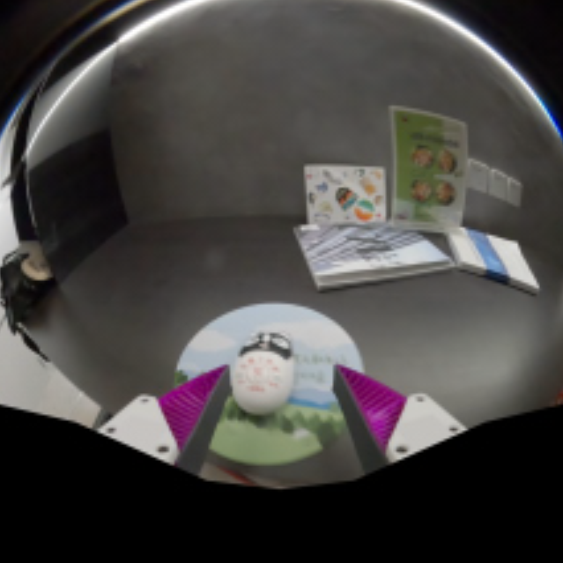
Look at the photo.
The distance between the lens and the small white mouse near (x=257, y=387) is 197mm.
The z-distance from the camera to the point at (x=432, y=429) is 61mm.
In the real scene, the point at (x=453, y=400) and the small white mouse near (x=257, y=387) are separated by 224mm, point to point.
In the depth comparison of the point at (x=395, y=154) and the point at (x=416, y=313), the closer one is the point at (x=416, y=313).
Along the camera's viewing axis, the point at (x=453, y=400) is 179mm out.
